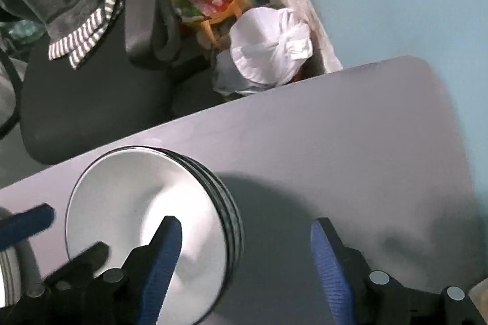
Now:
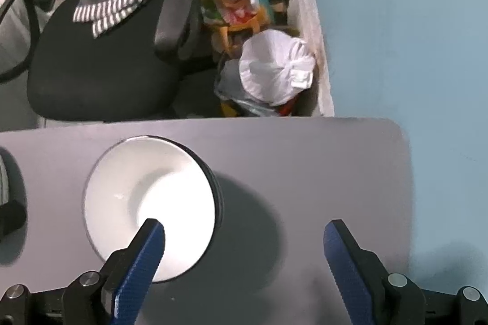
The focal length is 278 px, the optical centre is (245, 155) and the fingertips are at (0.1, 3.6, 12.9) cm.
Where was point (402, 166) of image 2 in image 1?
[440, 103]
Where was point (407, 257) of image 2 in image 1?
[467, 194]
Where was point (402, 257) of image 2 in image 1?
[456, 198]
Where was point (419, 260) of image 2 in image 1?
[479, 197]
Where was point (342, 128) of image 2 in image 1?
[357, 79]
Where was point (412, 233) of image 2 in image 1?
[468, 168]
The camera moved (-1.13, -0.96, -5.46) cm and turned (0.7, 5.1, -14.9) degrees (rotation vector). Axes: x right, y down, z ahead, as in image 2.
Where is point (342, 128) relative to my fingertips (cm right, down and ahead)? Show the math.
In image 1: (357, 79)
Lens distortion: too large to triangulate
Estimated depth ~ 27.7 cm
Right of the camera ~ 10.1 cm
Down from the camera ~ -2.7 cm
From the fingertips = (right, down, depth) - fingertips = (10.1, -2.7, 27.7) - (0.1, 3.6, 12.9) = (10.0, -6.3, 14.8) cm
Is that point where the fingertips would close? no
